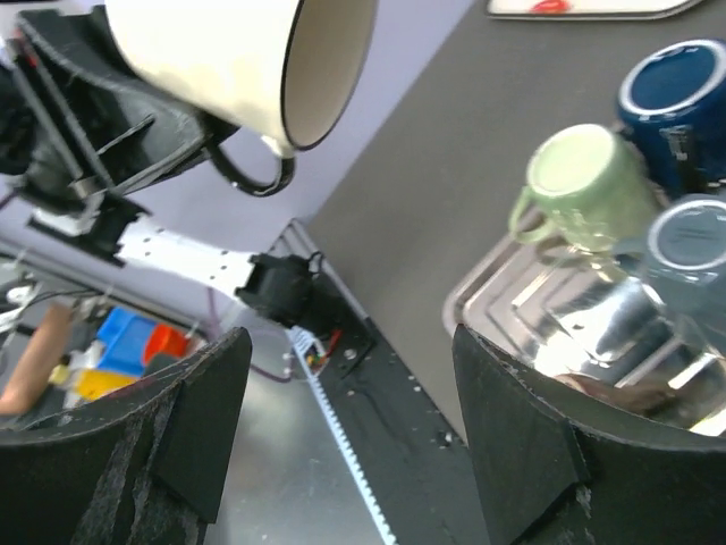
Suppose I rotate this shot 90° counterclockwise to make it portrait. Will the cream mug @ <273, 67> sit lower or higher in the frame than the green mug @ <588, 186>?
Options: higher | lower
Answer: lower
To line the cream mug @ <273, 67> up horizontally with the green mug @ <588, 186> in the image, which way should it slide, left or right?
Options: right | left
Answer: right
